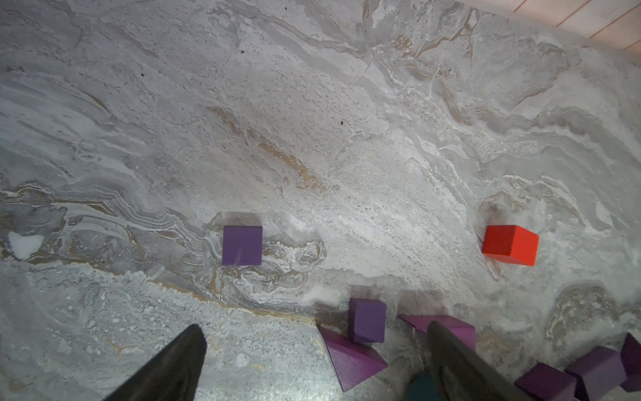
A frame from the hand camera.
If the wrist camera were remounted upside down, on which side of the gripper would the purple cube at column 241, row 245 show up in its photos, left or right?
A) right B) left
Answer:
A
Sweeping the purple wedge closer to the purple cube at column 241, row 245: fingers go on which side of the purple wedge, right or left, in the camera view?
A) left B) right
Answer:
B
